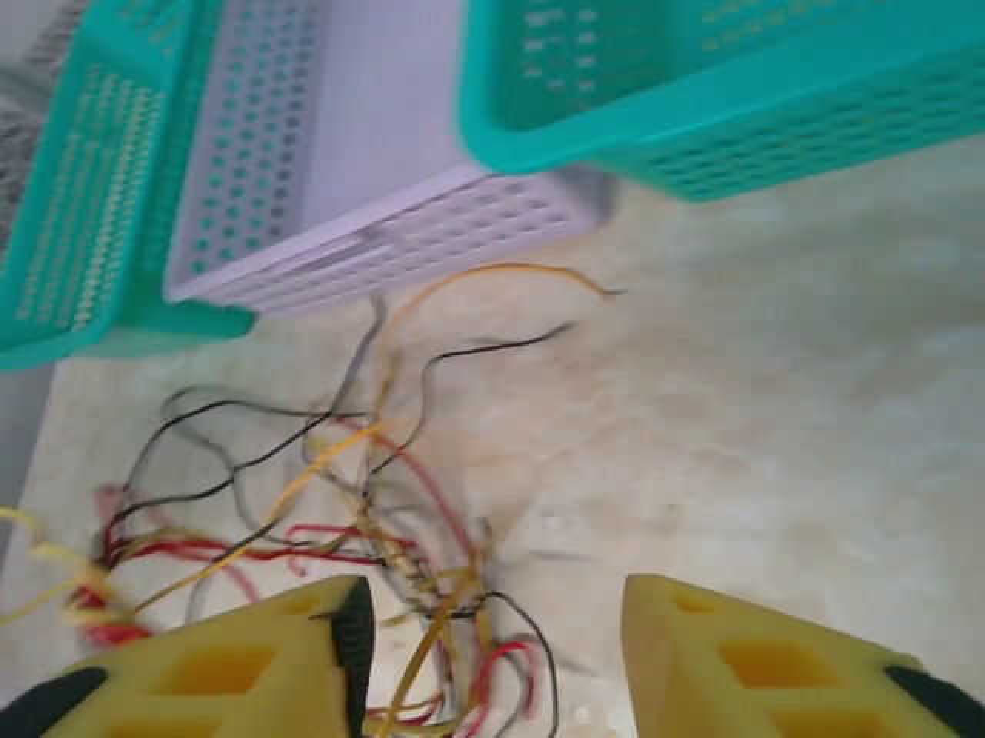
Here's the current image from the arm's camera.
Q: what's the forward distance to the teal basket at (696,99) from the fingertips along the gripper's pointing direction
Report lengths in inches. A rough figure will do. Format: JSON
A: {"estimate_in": 3}
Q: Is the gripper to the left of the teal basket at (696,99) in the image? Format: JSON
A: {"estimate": true}
